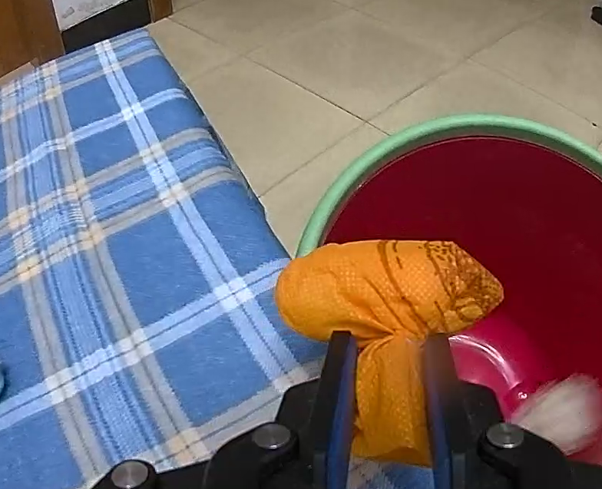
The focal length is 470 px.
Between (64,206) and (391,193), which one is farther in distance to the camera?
(391,193)

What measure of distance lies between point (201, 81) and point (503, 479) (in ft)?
4.487

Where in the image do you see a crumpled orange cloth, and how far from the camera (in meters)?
[394,302], 0.117 meters

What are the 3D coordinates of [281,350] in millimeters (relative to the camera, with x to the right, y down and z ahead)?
(-8, 41, 180)

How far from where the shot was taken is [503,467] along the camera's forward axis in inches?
2.57

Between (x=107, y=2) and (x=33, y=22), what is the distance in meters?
0.277

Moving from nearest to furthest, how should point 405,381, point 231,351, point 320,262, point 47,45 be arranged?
point 405,381 → point 320,262 → point 231,351 → point 47,45

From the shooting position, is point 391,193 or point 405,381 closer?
point 405,381

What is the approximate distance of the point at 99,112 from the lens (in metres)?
0.278

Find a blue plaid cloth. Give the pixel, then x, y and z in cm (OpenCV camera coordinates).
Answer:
(79, 194), at (-12.1, -2.5, 23.5)

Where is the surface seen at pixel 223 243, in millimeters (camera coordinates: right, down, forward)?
(-35, 0, 211)

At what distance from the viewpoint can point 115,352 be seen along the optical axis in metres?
0.181

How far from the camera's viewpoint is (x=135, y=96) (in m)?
0.286

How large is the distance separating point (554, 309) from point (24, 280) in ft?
1.275

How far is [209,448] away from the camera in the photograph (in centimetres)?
15.7

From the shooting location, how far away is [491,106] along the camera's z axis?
46.71 inches

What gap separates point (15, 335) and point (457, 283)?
0.189 m

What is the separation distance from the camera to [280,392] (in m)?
0.169

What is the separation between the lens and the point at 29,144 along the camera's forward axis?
26.4 cm
